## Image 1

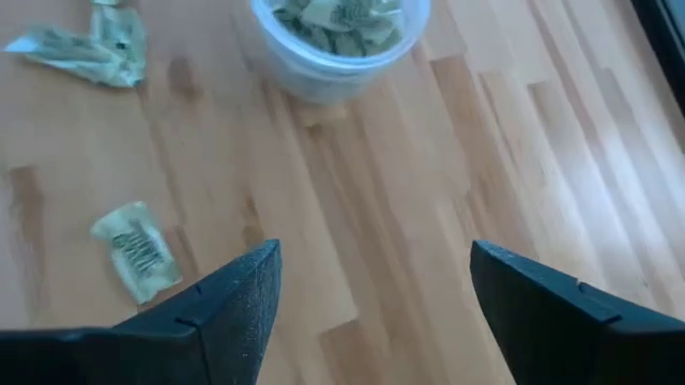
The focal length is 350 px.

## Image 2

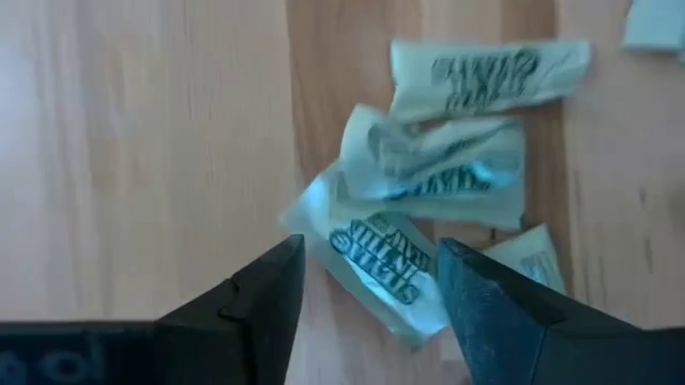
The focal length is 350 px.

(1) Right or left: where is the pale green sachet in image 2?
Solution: right
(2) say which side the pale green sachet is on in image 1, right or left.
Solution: left
